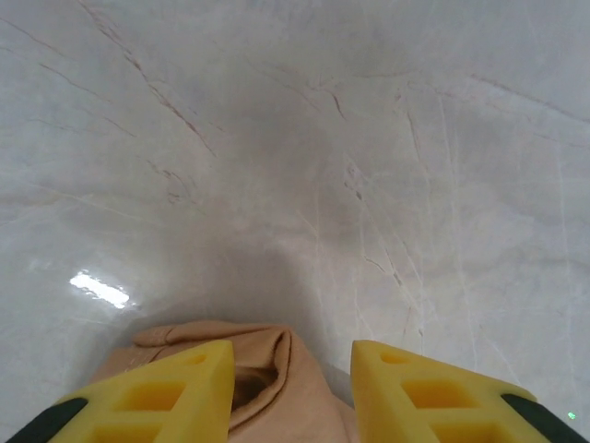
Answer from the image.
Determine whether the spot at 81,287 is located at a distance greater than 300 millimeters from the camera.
No

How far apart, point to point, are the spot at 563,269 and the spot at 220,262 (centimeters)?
12 centimeters

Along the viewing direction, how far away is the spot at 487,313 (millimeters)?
128 millimeters

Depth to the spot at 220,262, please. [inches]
4 inches

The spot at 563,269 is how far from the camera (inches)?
5 inches

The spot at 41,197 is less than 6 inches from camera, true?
Yes

